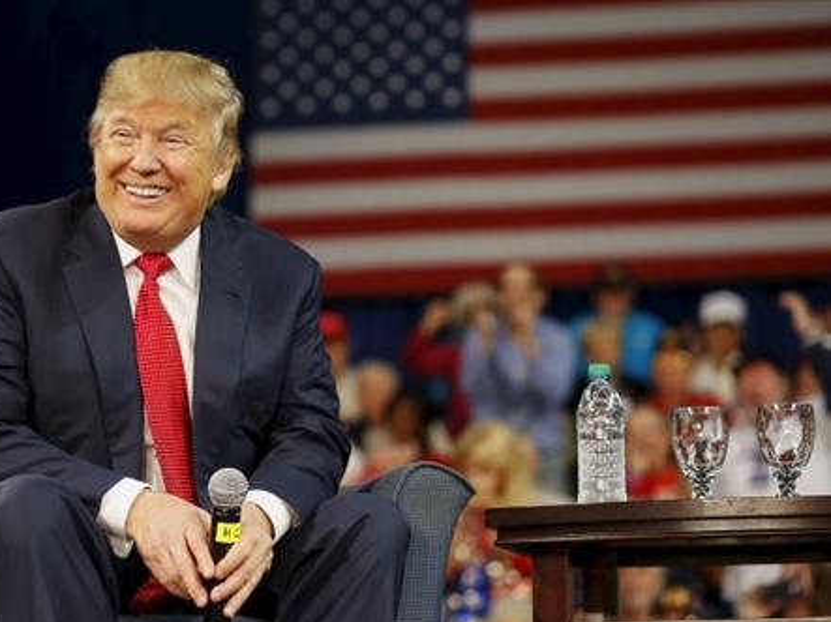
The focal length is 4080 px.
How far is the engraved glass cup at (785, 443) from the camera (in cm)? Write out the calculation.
Opposite edges: (785, 402), (785, 497)
Physical span ≈ 14.0 cm
Apparent span = 497 - 402 = 95 px
Distance = focal length * physical span / apparent span = 4080 * 14.0 / 95 = 601.3 cm
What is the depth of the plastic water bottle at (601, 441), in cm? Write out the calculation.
Opposite edges: (601, 363), (601, 502)
Physical span ≈ 21.5 cm
Apparent span = 502 - 363 = 139 px
Distance = focal length * physical span / apparent span = 4080 * 21.5 / 139 = 631.1 cm
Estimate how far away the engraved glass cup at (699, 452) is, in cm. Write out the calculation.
Opposite edges: (699, 405), (699, 498)
Physical span ≈ 13.9 cm
Apparent span = 498 - 405 = 93 px
Distance = focal length * physical span / apparent span = 4080 * 13.9 / 93 = 609.8 cm
